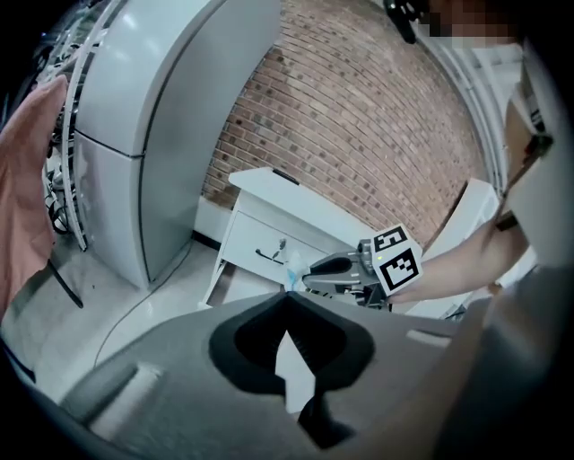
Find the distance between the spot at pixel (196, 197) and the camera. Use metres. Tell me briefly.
Approximately 0.765 metres.
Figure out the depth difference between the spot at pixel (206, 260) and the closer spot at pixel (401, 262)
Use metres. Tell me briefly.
The spot at pixel (206, 260) is farther by 0.729 metres.
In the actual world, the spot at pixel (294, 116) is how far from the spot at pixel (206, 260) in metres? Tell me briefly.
~1.100 metres
